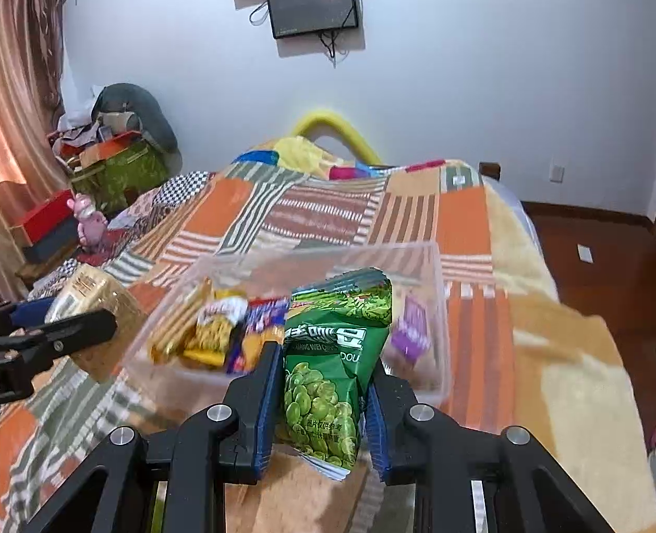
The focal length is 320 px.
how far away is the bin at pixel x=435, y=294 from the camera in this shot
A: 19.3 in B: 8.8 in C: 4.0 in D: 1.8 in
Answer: B
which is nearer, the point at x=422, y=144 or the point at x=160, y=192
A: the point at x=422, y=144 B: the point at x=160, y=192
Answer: B
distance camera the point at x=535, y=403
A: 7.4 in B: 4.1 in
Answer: A
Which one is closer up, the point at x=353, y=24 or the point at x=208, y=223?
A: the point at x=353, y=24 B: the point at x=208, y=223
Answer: B
